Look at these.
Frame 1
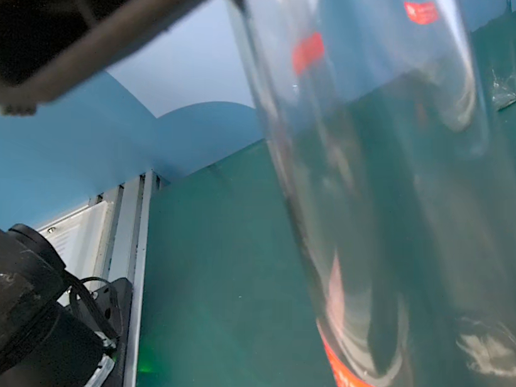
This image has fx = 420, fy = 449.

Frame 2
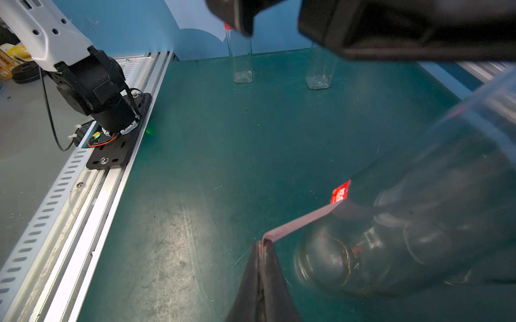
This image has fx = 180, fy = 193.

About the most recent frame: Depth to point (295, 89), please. 47.0 centimeters
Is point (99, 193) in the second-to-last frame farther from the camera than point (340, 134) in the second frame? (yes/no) Yes
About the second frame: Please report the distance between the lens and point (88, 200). 31.2 centimeters
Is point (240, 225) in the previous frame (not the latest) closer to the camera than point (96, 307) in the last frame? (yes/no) No
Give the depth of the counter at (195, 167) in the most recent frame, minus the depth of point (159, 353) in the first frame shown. -6.0 centimeters
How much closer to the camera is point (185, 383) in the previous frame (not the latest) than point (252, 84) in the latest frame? 12.4 centimeters
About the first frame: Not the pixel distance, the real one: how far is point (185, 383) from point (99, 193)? 40.7 centimeters
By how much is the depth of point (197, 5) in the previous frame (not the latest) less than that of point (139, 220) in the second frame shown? 22.6 centimeters
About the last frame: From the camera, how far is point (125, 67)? 56.1 centimeters
